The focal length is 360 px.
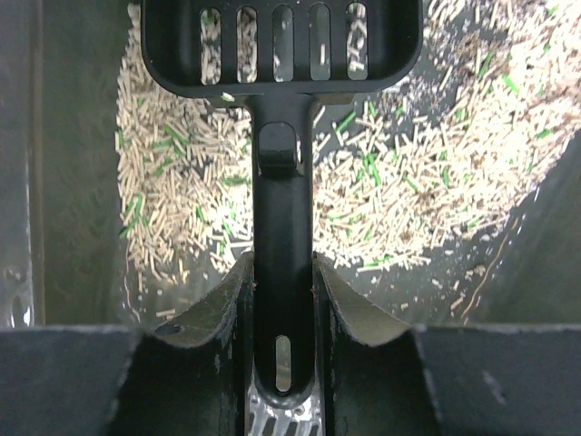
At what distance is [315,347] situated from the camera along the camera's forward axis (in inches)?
5.02

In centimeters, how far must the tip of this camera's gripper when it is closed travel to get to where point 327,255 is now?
5.9

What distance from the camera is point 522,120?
0.583 ft

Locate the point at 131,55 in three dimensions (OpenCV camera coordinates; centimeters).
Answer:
(-7.2, -7.4, 16.0)

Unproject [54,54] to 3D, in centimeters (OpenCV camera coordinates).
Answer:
(-7.9, -5.6, 11.9)

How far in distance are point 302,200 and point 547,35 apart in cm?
14.5

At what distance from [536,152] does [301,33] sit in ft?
0.450

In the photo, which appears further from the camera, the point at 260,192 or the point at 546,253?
the point at 546,253

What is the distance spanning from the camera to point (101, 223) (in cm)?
17.9

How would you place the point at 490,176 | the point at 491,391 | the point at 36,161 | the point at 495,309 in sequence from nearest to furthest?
the point at 491,391
the point at 36,161
the point at 490,176
the point at 495,309

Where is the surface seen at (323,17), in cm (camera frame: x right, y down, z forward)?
(1.4, -8.4, 14.7)

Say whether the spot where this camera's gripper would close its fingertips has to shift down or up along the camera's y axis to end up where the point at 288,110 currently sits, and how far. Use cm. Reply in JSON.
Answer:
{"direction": "up", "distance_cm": 5.8}

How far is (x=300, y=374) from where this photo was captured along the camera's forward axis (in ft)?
0.409

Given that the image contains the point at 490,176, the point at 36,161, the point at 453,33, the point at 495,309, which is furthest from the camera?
the point at 495,309

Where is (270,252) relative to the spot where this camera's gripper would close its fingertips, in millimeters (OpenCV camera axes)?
(-5, -6, -19)

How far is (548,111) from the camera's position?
17.6cm

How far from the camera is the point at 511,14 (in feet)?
0.535

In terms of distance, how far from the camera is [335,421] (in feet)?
0.257

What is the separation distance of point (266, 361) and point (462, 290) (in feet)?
0.475

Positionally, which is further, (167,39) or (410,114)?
(410,114)

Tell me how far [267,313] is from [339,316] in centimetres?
4.9

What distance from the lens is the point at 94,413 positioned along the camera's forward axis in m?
0.030

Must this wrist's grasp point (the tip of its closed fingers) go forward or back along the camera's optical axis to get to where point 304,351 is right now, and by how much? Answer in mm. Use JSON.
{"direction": "back", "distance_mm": 24}

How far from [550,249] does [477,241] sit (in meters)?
0.043

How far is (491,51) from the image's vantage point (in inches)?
6.62

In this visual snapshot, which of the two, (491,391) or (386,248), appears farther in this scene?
(386,248)
